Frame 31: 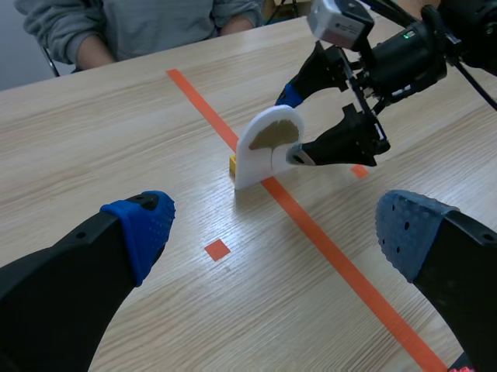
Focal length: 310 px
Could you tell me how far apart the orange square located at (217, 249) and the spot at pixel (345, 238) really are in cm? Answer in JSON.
{"value_cm": 14.4}
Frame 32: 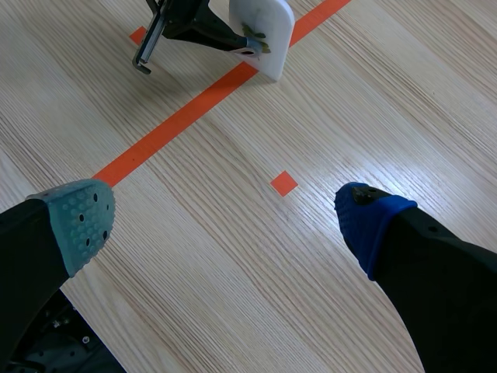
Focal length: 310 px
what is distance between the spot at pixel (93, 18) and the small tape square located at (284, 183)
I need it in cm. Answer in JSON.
{"value_cm": 27.2}
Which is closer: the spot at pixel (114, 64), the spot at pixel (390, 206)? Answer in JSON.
{"value": "spot at pixel (390, 206)"}
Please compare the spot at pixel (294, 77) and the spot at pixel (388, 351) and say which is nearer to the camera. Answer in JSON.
{"value": "spot at pixel (388, 351)"}
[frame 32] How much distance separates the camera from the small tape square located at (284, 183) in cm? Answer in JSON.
{"value_cm": 29.8}
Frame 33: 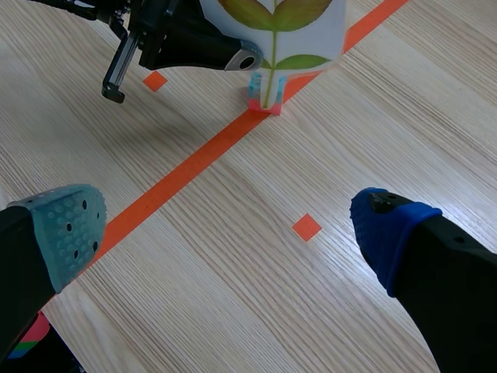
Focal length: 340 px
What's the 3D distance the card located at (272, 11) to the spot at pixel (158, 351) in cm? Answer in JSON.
{"value_cm": 26.7}
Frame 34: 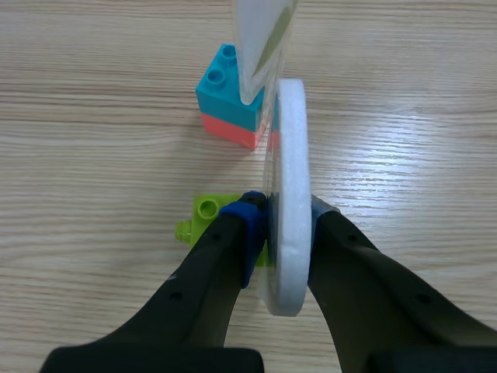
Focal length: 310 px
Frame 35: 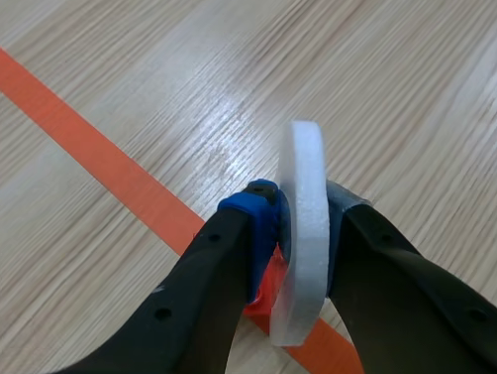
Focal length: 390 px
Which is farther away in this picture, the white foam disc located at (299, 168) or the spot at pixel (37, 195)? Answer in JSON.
{"value": "spot at pixel (37, 195)"}
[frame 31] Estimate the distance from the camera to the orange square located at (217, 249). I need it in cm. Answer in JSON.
{"value_cm": 32.4}
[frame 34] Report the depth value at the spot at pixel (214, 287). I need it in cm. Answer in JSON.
{"value_cm": 9.3}
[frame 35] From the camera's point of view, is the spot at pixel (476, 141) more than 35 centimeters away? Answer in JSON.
{"value": false}
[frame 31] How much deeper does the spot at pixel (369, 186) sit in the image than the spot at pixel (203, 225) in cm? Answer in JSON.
{"value_cm": 5.3}
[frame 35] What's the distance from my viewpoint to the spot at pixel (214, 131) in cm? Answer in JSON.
{"value_cm": 21.4}
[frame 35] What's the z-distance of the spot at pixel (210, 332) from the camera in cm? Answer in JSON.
{"value_cm": 7.6}
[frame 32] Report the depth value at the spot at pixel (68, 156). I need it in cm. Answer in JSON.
{"value_cm": 28.6}
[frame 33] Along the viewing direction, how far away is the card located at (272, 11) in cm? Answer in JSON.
{"value_cm": 22.5}
